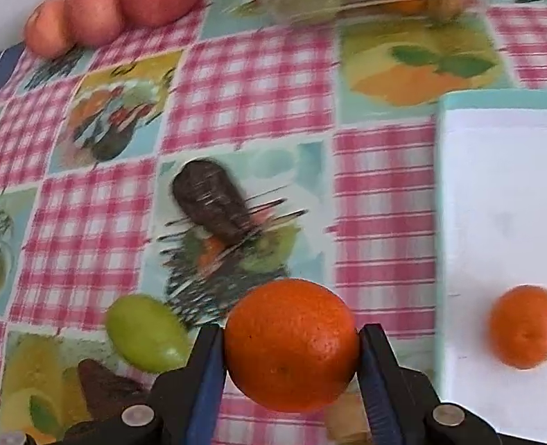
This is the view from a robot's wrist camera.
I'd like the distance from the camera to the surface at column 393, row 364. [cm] 9.2 centimetres.
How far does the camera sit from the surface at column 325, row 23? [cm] 30.0 centimetres.
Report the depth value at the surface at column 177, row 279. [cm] 24.6 centimetres.
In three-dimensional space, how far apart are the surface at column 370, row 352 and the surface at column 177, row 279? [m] 0.168 metres.
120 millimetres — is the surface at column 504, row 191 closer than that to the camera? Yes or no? No.
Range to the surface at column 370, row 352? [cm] 9.8 centimetres.
